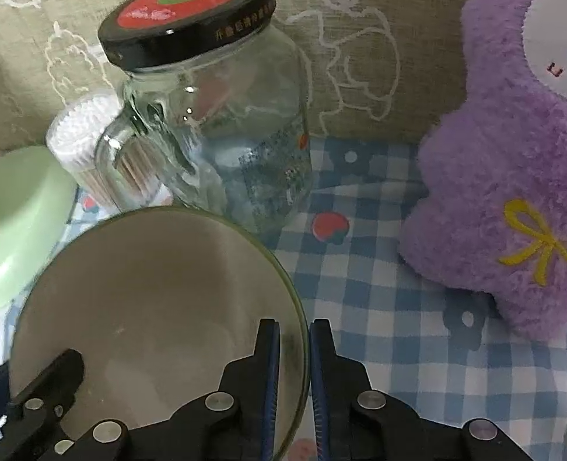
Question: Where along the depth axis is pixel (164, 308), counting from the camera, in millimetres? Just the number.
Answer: 162

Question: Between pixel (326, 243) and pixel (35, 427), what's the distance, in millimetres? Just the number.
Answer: 173

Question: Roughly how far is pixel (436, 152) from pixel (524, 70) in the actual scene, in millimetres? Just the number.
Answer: 61

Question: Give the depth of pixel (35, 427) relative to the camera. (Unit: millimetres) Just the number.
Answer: 83

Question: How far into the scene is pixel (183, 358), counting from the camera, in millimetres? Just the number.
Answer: 158

